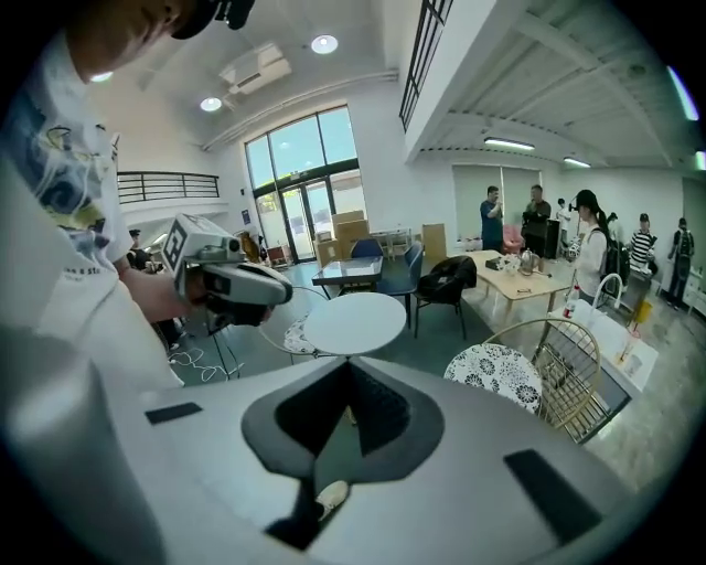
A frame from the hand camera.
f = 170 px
Query: Looking at this photo, what's the depth of pixel <429, 153>? Reply in plain English.
Result: In camera coordinates, pixel <429, 153> has a depth of 3.59 meters.
Query: Please verify whether the lens is less than 2 meters from pixel <466, 180>.
Result: No
Query: Roughly how far is pixel <429, 153> from pixel <451, 194> in the actual scene? Reply in plain English.
Result: The distance separating pixel <429, 153> and pixel <451, 194> is roughly 1.26 meters.
Query: Distance of pixel <461, 337> from camera < 3.3 meters?
Result: Yes
Query: the depth at pixel <225, 285>? Reply in plain English.
Result: The scene depth at pixel <225, 285> is 0.15 meters.
Query: Depth estimate for pixel <328, 194>, please. Reply in plain English.
Result: In this image, the depth of pixel <328, 194> is roughly 4.59 meters.
